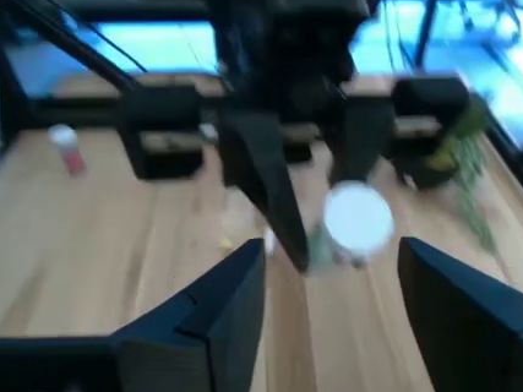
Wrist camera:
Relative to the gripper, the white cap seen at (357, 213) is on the right.
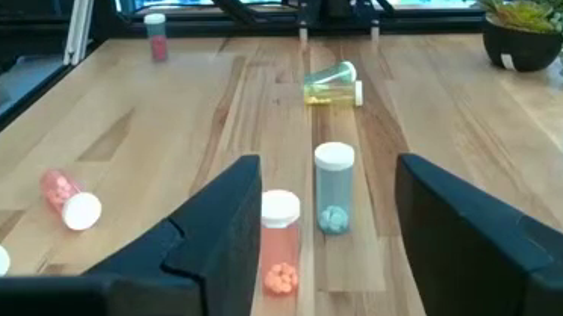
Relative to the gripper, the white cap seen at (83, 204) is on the left.
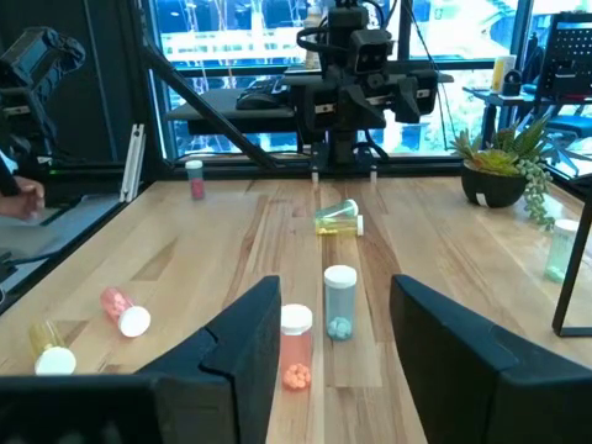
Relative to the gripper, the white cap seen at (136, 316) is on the left.
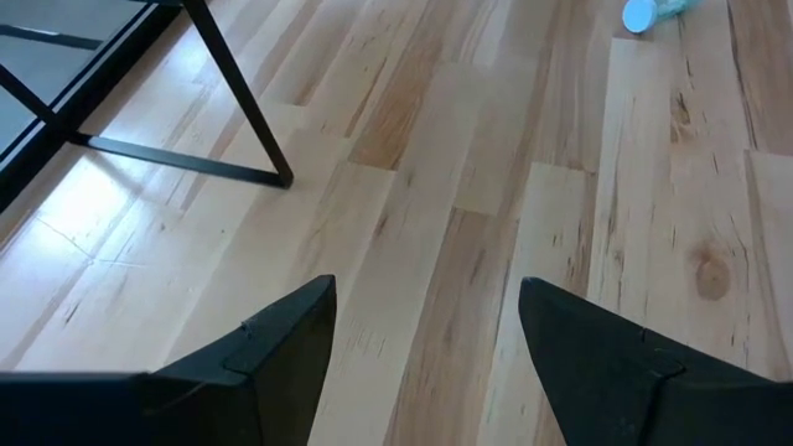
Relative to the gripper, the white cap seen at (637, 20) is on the right.
